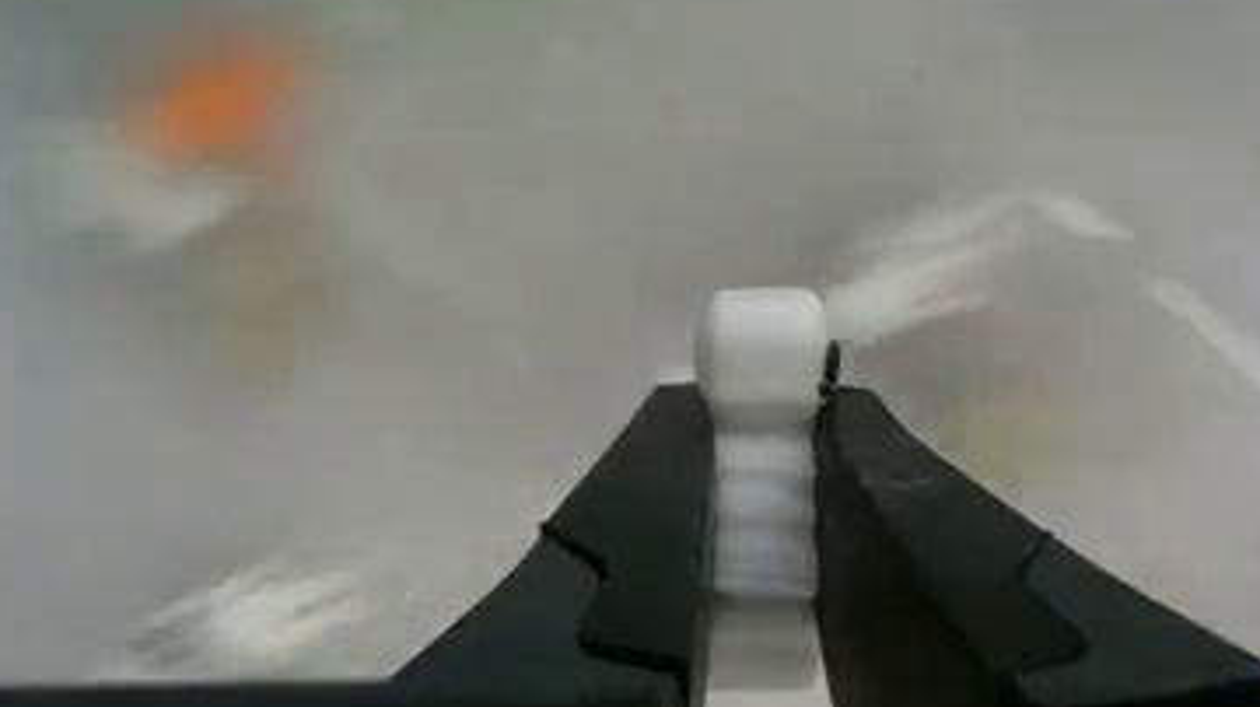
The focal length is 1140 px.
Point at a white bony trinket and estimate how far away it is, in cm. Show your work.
Pixel: (761, 344)
Opposite edges: (763, 292), (763, 600)
Span in the image = 600 − 292 = 308 px
Physical span ≈ 2.8 cm
Distance from the camera = focal length × physical span ÷ span in the image = 1140 × 2.8 ÷ 308 = 10.4 cm
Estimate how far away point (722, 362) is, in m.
0.108
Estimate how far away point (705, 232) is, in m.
0.195
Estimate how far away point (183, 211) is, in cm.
20.4
